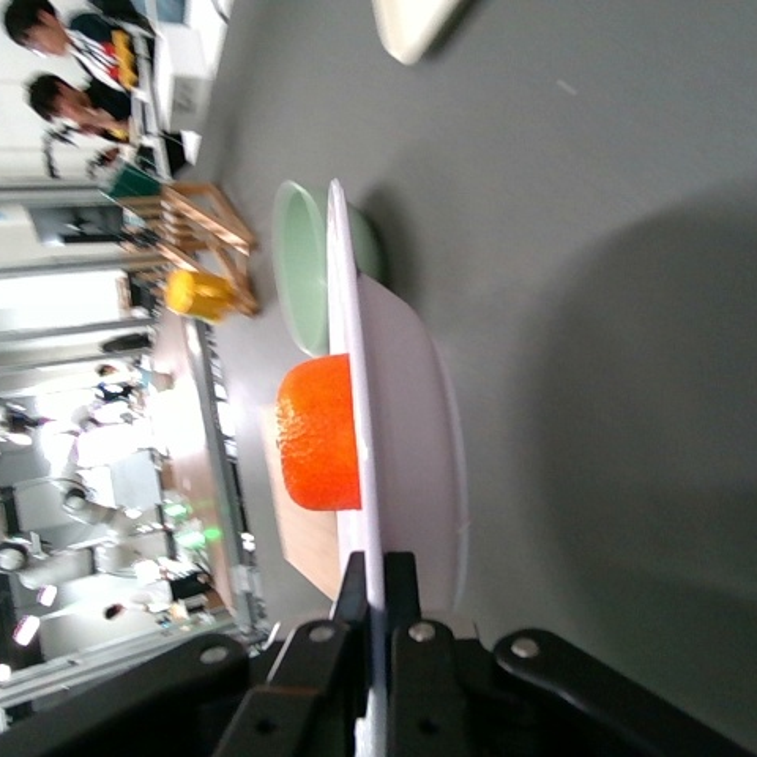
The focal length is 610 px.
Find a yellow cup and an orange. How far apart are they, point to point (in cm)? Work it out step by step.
Yellow cup: pixel (197, 295), depth ≈ 87.7 cm
Orange: pixel (317, 445), depth ≈ 18.4 cm
Offset across the image ≈ 31.4 cm
Depth offset = 87.7 - 18.4 = 69.3 cm
Distance = √(offset across the image² + depth offset²) = √(31.4² + 69.3²) = 76.1 cm
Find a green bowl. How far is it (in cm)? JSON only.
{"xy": [300, 208], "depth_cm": 49.5}
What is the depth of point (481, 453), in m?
0.385
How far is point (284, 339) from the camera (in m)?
0.779
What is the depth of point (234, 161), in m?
0.881
